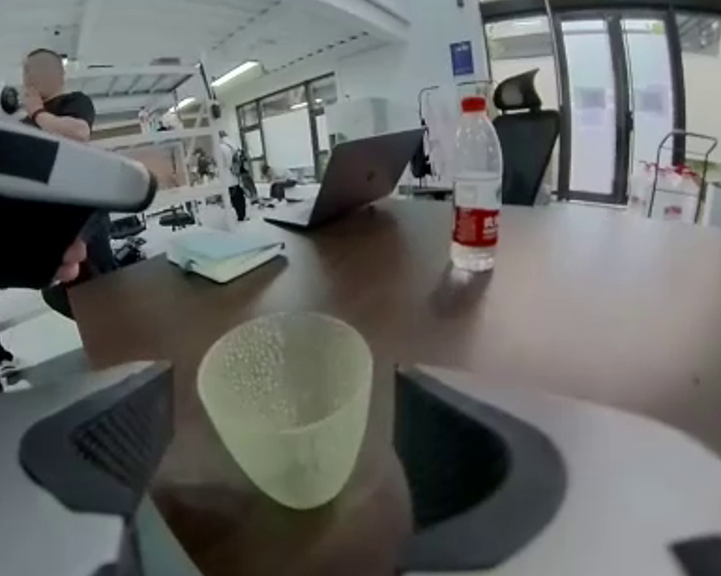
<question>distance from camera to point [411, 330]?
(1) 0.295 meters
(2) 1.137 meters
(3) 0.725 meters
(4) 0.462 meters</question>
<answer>1</answer>
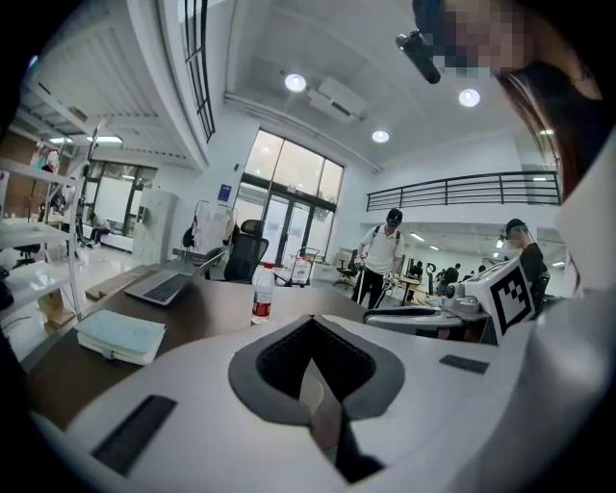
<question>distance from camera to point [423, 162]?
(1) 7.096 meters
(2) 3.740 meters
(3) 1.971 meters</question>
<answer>2</answer>
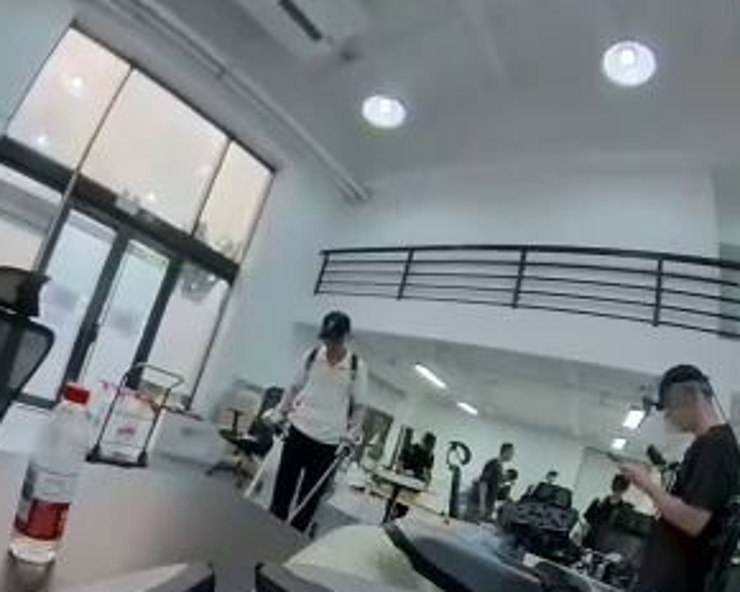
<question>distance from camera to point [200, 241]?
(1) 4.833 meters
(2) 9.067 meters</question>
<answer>1</answer>
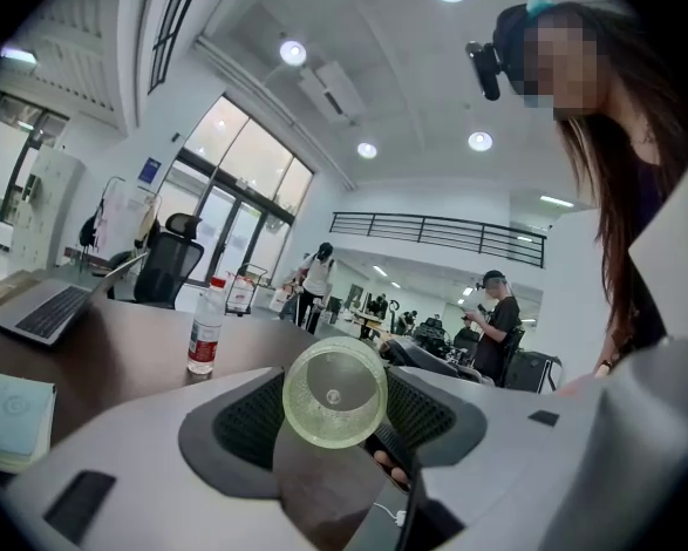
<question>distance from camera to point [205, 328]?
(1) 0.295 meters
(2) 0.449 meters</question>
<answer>1</answer>
